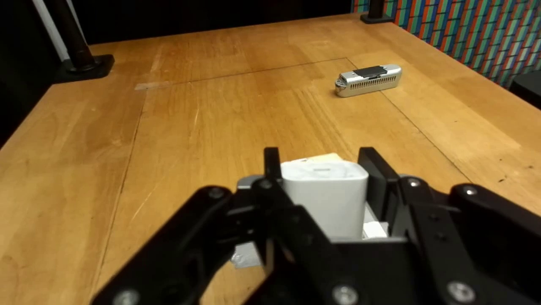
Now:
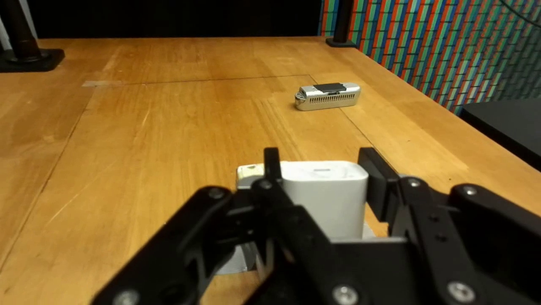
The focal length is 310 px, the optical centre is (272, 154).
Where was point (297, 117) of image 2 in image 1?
[339, 104]
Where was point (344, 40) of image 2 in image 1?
[379, 14]
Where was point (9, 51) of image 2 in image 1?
[67, 61]
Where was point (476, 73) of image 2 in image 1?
[528, 32]
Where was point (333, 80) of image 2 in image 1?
[372, 62]
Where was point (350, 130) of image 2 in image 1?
[393, 114]
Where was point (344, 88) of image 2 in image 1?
[384, 71]
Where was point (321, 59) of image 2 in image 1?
[357, 39]
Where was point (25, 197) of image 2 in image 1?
[109, 198]
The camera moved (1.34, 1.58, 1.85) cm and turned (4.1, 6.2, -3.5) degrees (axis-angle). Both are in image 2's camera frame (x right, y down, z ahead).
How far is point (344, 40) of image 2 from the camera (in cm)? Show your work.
Match in image 1: (379, 14)
Lens distortion: small
Corrected for the turn = (379, 14) rotated by (-4.1, -6.2, 3.5) degrees = (347, 49)
Disparity in y = 49 - 40 = 9 px, too small to triangulate
Depth by eye: about 66.8 cm
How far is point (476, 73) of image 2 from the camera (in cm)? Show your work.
Match in image 1: (528, 32)
Lens distortion: small
Corrected for the turn = (528, 32) rotated by (-4.1, -6.2, 3.5) degrees = (477, 78)
Disparity in y = 78 - 73 = 5 px, too small to triangulate
Depth by eye: about 109.5 cm
